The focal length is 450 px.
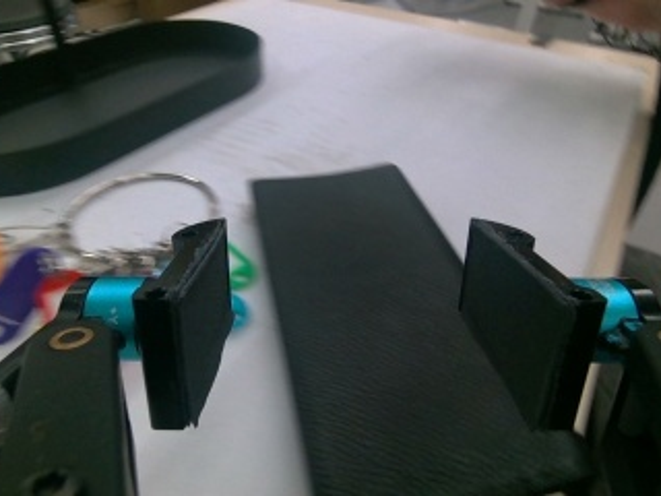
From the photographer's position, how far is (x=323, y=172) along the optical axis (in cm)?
30.3

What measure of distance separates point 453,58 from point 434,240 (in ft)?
1.004

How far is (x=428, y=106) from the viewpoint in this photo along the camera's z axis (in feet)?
1.265

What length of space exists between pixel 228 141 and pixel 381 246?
0.159 metres

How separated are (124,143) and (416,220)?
0.205 m

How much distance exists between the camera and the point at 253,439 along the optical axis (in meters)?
0.168

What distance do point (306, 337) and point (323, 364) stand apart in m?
0.015

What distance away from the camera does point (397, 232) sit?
246 millimetres

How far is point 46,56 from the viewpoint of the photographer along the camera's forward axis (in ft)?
1.230

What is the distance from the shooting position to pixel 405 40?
0.512 metres

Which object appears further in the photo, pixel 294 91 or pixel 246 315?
pixel 294 91

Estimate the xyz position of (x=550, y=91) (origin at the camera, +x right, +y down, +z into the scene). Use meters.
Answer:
(0.198, -0.141, 0.413)

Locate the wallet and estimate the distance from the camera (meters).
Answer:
[366,319], 0.204 meters

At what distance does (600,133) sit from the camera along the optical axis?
358 millimetres

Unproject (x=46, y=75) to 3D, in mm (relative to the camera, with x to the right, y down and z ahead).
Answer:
(-249, -151, 379)

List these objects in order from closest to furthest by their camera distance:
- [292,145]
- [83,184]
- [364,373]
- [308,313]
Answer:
[364,373] < [308,313] < [83,184] < [292,145]

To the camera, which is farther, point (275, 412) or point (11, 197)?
point (11, 197)

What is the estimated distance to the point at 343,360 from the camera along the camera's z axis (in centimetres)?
18.8
